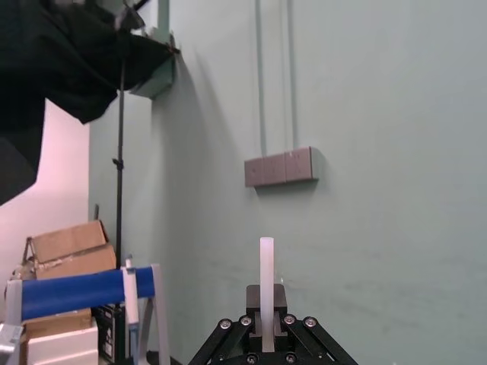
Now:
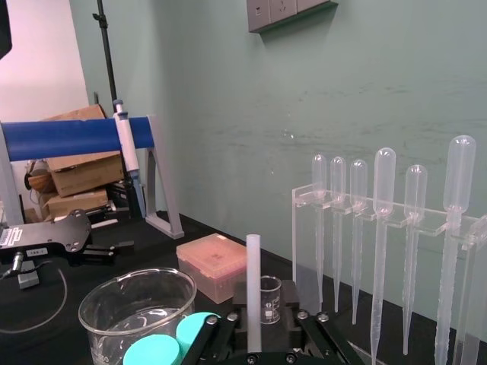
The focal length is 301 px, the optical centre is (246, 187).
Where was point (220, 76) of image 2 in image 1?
[217, 215]
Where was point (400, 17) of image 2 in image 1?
[368, 198]
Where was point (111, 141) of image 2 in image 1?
[115, 293]
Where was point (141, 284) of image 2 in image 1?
out of view
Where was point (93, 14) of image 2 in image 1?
[113, 159]
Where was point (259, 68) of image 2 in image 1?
[253, 215]
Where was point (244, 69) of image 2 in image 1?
[240, 213]
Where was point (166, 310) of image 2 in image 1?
out of view
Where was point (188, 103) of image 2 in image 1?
[186, 232]
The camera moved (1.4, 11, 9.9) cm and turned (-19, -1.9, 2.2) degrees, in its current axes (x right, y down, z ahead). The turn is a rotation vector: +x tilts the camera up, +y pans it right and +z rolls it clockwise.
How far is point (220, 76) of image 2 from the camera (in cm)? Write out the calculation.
Same point in image 1: (217, 215)
Lens distortion: small
With the camera's turn undone = (217, 215) rotated by (19, 1.9, -2.2) degrees = (226, 115)
Parallax in y = 115 - 76 = 39 px
Pixels from centre = 115 - 187 = -72 px
Depth = (focal length * move down - pixels from centre * move ahead) / parallax = (301 * 11 - (-72) * 9.9) / 39 = (3311 - (-712.8)) / 39 = 4023.8 / 39 = 103.2 cm
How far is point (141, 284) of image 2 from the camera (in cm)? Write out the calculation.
Same point in image 1: out of view, so can't triangulate
Depth: about 29.4 cm
